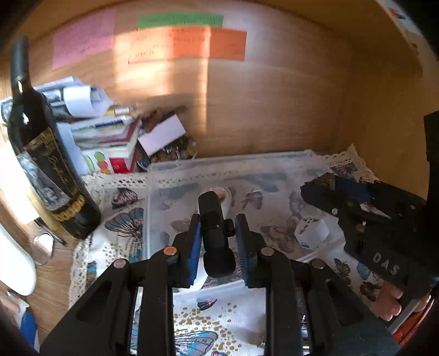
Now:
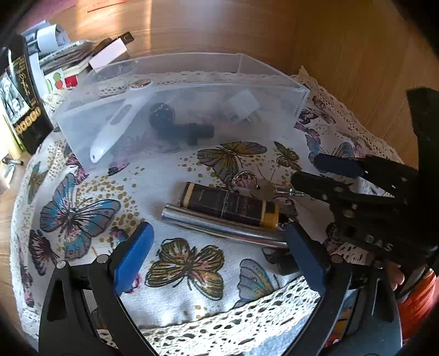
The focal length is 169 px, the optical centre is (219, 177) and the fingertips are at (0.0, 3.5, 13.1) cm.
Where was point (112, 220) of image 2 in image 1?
[212, 346]
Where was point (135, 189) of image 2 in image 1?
[231, 323]
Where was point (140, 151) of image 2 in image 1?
[227, 287]
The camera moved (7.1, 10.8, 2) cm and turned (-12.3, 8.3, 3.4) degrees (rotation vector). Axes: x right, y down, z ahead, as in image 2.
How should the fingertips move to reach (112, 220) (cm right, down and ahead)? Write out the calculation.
Same point in image 1: (212, 346)
Lens distortion: too large to triangulate
Estimated depth ≈ 11.2 cm
Right of the camera ≈ -8.6 cm
Down from the camera ≈ 3.5 cm
Offset = (right, down, depth) - fingertips = (-8.6, 3.5, 11.2) - (0.0, 3.5, 13.1) = (-8.6, 0.0, -1.9) cm
Is that point where the fingertips would close? no
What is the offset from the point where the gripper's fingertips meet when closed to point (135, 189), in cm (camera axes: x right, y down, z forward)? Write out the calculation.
Same point in image 1: (231, 323)
Lens distortion: too large to triangulate
Estimated depth ≈ 13.1 cm
Right of the camera ≈ -7.1 cm
Down from the camera ≈ 1.0 cm
Offset = (right, down, depth) - fingertips = (-7.1, 1.0, 13.1) - (0.0, 3.5, 13.1) = (-7.1, -2.5, 0.0) cm
Is that point where the fingertips would close? no
